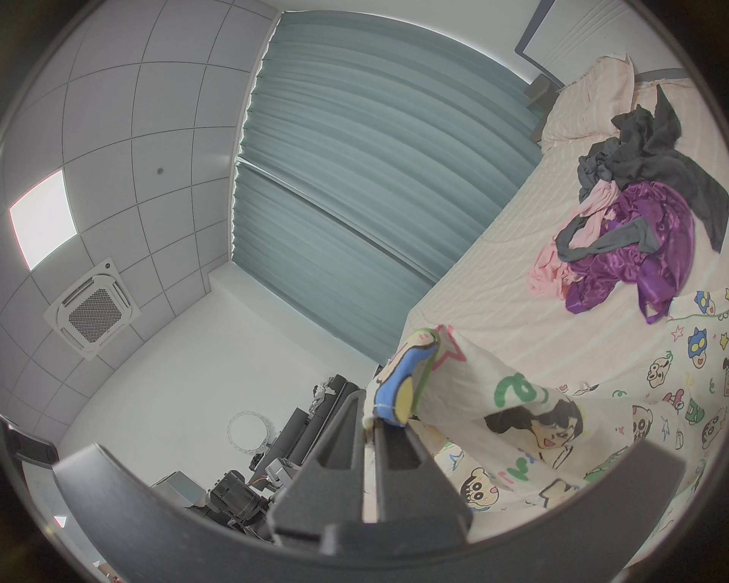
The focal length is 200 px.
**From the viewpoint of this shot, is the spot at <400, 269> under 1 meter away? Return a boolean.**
false

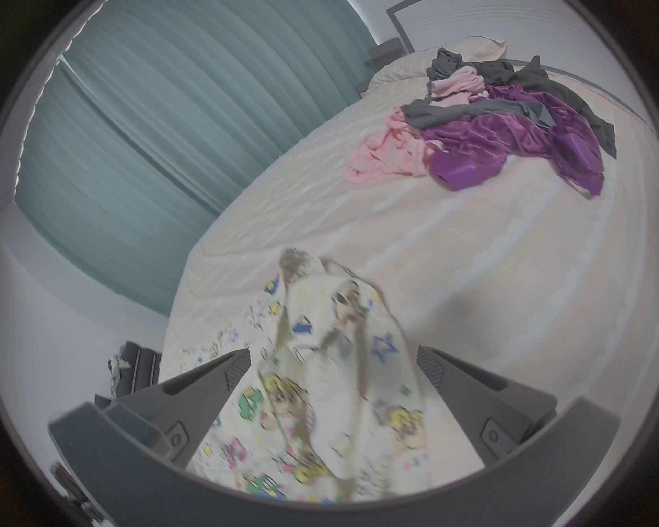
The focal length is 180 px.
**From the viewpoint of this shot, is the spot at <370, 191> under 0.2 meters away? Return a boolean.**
false

